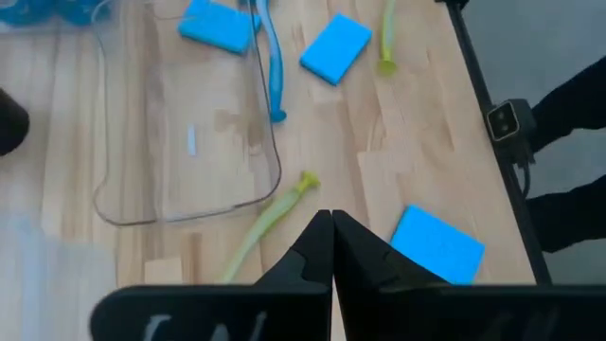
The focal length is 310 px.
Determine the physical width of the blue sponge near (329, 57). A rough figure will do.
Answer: 6 centimetres
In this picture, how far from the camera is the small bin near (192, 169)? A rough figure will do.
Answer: 39 centimetres
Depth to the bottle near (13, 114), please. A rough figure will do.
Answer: 37 centimetres
